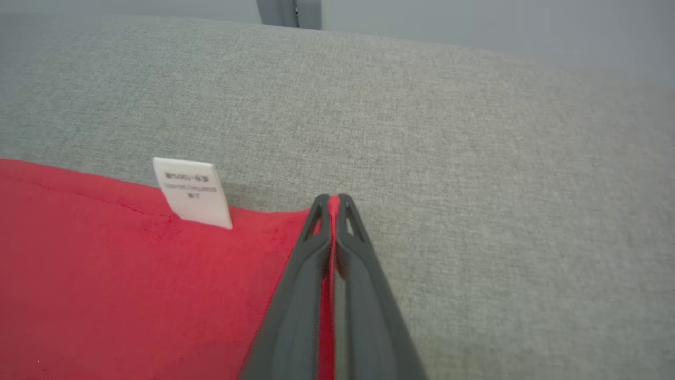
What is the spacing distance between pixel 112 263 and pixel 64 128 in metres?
0.095

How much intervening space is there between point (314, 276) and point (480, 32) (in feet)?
1.642

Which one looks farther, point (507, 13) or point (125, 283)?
point (507, 13)

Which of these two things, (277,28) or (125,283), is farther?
(277,28)

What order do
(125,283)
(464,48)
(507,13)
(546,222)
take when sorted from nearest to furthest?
(125,283), (546,222), (464,48), (507,13)

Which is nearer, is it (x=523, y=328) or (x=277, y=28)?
(x=523, y=328)

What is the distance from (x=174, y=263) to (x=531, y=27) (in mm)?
543

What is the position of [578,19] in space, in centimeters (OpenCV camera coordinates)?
(36.3, -24.9, 35.8)

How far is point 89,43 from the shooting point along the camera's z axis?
179 mm

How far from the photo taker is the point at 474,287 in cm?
10.9

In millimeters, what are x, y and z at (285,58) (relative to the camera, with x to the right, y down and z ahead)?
(-34, -88, 174)

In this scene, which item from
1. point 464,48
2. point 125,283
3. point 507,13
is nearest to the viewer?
point 125,283

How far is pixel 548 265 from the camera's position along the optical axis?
0.114m

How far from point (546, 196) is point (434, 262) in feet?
0.241

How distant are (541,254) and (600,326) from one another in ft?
0.122

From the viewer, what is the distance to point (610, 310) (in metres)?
0.107

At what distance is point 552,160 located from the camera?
0.459 ft

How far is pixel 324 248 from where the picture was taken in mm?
78

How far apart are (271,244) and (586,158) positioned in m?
0.180

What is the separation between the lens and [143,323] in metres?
0.096

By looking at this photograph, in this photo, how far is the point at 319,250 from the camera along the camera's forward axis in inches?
3.02

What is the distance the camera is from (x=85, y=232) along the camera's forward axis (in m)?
0.111

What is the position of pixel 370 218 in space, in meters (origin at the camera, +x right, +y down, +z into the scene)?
(0.017, 0.015, 0.120)
